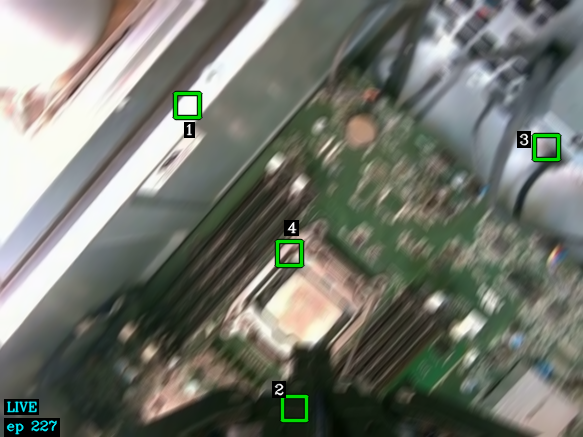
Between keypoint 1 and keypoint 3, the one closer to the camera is keypoint 1.
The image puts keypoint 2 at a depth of 3.8 inches.
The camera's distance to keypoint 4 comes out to 9.7 inches.
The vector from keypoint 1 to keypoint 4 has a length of 6.3 inches.
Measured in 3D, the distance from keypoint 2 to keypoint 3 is 10.1 inches.
